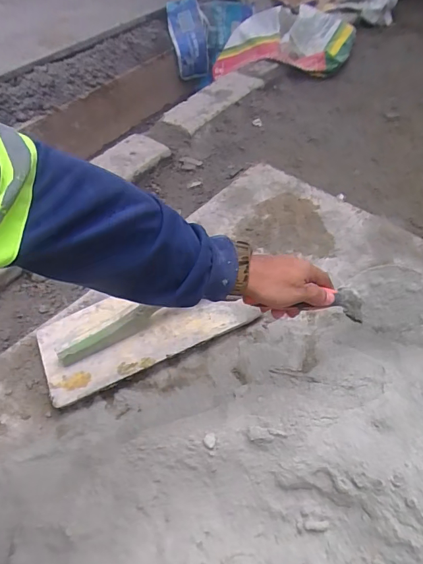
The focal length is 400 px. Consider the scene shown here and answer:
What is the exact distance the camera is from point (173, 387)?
578mm

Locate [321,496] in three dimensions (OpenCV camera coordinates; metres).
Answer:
(0.127, 0.246, 0.463)

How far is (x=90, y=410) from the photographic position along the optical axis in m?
0.562

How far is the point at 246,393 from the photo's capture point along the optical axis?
55.0cm

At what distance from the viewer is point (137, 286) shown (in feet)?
1.211

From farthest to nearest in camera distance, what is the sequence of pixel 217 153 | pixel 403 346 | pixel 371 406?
pixel 217 153
pixel 403 346
pixel 371 406

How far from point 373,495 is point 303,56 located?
1.174 meters

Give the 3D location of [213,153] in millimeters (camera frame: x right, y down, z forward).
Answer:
(4, -308, 947)

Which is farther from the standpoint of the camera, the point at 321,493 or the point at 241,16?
the point at 241,16

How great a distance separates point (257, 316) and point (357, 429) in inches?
8.52

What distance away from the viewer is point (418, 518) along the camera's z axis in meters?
0.413

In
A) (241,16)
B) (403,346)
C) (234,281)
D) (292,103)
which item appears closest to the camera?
(234,281)

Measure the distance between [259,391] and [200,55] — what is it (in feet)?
4.128

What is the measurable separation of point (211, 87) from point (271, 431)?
92.1 cm

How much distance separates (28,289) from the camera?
72.0 cm

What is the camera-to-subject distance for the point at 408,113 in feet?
3.479

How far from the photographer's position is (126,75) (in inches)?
45.66

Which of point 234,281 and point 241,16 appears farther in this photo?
point 241,16

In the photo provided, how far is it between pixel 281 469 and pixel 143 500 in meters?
0.161

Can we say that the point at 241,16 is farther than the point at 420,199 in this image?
Yes

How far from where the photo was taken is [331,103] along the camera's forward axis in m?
1.086

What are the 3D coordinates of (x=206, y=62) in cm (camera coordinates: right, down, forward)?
(-1.8, -78.6, 140.9)

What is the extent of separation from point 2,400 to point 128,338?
0.197 meters
